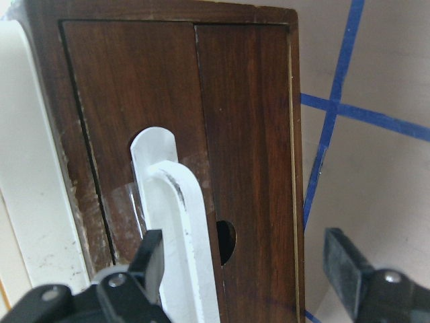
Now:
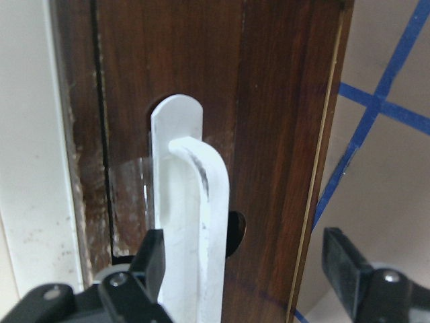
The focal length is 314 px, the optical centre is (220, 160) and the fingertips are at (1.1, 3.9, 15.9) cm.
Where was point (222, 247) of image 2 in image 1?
[207, 249]
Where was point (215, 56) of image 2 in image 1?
[178, 91]
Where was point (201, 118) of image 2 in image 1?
[174, 144]
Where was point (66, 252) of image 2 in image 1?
[76, 272]
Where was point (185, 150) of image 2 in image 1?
[161, 171]
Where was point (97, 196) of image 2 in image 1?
[95, 220]
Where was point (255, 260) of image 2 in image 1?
[252, 264]
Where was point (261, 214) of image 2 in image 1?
[249, 221]
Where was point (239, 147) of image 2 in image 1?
[215, 163]
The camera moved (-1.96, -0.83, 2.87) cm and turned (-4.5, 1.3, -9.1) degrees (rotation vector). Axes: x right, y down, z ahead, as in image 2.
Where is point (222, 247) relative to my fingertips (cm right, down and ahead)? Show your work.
Match in image 1: (207, 249)
Lens distortion: small
With the camera's turn undone = (207, 249) rotated by (4.5, -1.3, 9.1) degrees = (188, 219)
Shift in x = 188 - 222 = -34 px
Pixels from centre = 188 - 220 = -32 px
Depth = (focal length × move right - pixels from centre × move ahead) / shift = (314 × (-1.96) - (-32) × 2.87) / (-34) = (-615.44 - (-91.84)) / (-34) = -523.6 / (-34) = 15.4 cm
Right of the camera = (x - centre x) × depth / focal length = (222 - 220) × 15.4 / 314 = 0.1 cm
Down from the camera = (y - centre y) × depth / focal length = (247 - 160) × 15.4 / 314 = 4.3 cm
Offset = (right, down, depth) - fingertips = (0.1, 4.3, 15.4) - (1.1, 3.9, 15.9) = (-1.0, 0.4, -0.5) cm
Between the fingers? yes
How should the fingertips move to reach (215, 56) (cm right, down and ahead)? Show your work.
Match in image 1: (178, 91)
Lens distortion: small
With the camera's turn undone = (178, 91) rotated by (4.5, -1.3, 9.1) degrees = (183, 58)
Shift in x = 183 - 215 = -32 px
Pixels from centre = 183 - 220 = -37 px
Depth = (focal length × move right - pixels from centre × move ahead) / shift = (314 × (-1.96) - (-37) × 2.87) / (-32) = (-615.44 - (-106.19)) / (-32) = -509.25 / (-32) = 15.9 cm
Right of the camera = (x - centre x) × depth / focal length = (215 - 220) × 15.9 / 314 = -0.3 cm
Down from the camera = (y - centre y) × depth / focal length = (56 - 160) × 15.9 / 314 = -5.3 cm
Offset = (right, down, depth) - fingertips = (-0.3, -5.3, 15.9) - (1.1, 3.9, 15.9) = (-1.4, -9.2, 0.0) cm
Between the fingers? no
